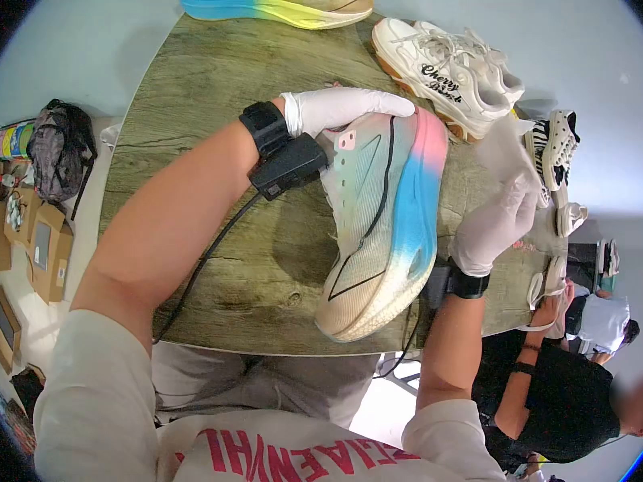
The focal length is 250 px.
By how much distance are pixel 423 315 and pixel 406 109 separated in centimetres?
27.3

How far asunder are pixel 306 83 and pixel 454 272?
12.25 inches

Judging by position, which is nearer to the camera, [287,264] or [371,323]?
[371,323]

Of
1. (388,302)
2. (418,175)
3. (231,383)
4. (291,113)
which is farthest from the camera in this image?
(231,383)

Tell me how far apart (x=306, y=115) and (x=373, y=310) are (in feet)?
0.62

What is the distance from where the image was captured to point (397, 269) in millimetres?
195

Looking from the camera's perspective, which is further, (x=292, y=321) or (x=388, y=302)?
(x=292, y=321)

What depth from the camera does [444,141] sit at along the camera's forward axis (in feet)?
0.81

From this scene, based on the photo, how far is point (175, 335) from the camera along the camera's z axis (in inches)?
9.43

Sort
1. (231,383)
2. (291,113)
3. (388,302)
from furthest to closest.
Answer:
(231,383)
(291,113)
(388,302)

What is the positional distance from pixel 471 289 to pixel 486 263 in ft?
0.13

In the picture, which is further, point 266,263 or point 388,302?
point 266,263

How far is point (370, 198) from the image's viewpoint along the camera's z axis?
21.1 centimetres

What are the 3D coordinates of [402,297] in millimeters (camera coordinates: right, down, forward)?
(66, 46, 192)

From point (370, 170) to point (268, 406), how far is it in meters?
0.41

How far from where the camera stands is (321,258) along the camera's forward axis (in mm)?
295

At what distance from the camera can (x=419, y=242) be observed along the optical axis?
8.20 inches

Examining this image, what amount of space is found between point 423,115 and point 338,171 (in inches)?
5.40

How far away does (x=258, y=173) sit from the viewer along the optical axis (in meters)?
0.22

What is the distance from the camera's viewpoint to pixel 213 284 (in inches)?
10.19

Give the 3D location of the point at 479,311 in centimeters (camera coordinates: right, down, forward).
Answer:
(21.3, 9.7, 27.7)

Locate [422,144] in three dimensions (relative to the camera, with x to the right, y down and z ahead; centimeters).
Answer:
(10.9, -10.5, 23.8)

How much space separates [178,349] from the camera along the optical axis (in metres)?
0.34
